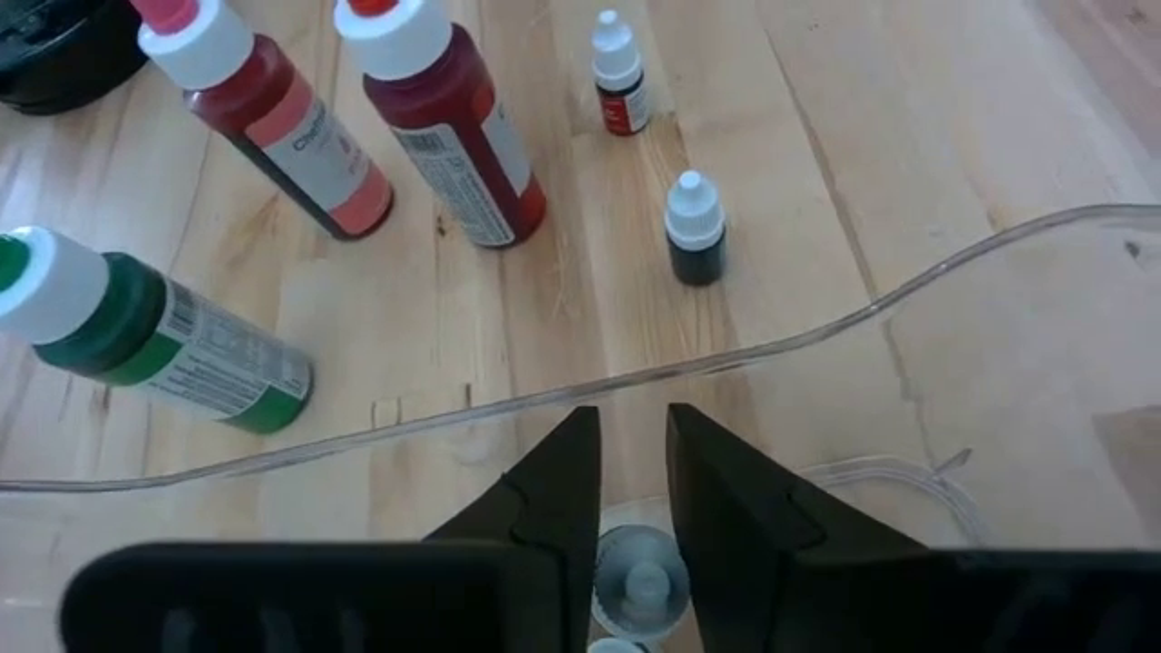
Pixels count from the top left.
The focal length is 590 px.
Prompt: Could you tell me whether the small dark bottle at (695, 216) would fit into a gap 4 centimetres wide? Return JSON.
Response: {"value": true}

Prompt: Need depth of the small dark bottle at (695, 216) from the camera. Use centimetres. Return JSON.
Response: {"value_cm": 17.2}

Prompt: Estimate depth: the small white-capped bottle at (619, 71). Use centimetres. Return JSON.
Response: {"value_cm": 21.2}

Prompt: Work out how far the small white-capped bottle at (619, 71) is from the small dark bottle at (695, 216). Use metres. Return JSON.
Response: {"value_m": 0.075}

